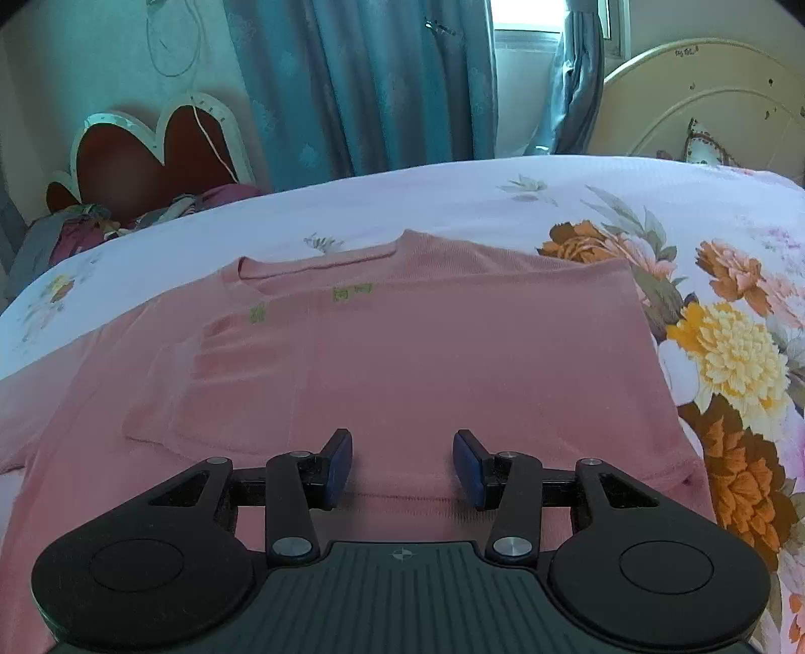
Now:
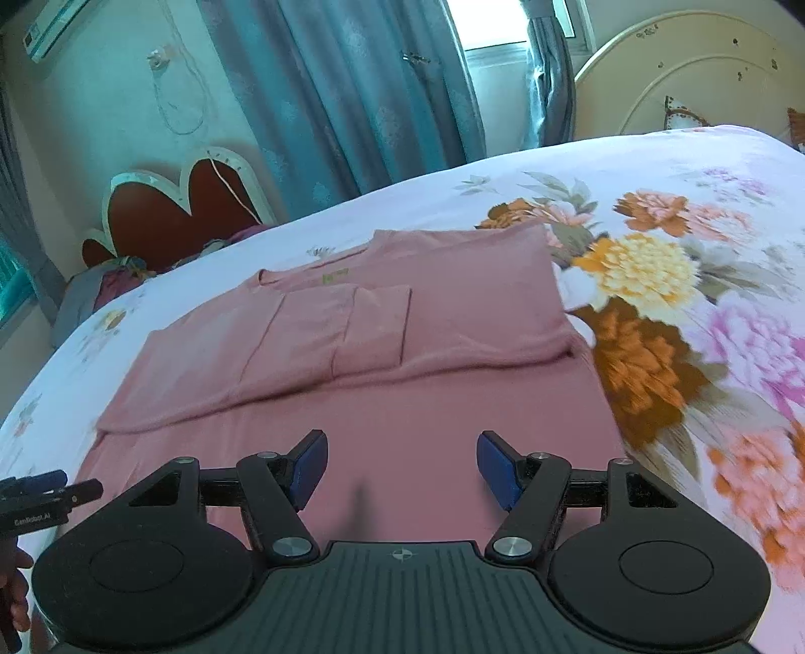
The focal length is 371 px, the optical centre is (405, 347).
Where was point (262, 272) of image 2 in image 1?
[243, 260]
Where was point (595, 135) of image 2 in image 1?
[613, 143]
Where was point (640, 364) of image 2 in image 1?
[745, 494]
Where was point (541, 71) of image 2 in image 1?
[571, 66]
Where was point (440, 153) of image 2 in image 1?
[446, 131]
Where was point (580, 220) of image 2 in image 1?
[663, 269]
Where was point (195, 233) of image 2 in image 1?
[166, 187]
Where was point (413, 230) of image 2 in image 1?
[458, 239]
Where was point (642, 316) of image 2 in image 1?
[745, 426]
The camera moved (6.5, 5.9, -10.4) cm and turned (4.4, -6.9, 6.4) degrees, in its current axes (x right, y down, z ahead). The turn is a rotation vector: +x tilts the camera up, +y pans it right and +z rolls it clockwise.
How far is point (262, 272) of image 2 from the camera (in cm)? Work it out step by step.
Same point in image 1: (243, 260)
Lens distortion: too large to triangulate
Estimated depth ≈ 47.7 cm
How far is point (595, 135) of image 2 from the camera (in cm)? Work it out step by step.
Same point in image 1: (613, 143)
Lens distortion: too large to triangulate
Estimated depth ≈ 108.4 cm
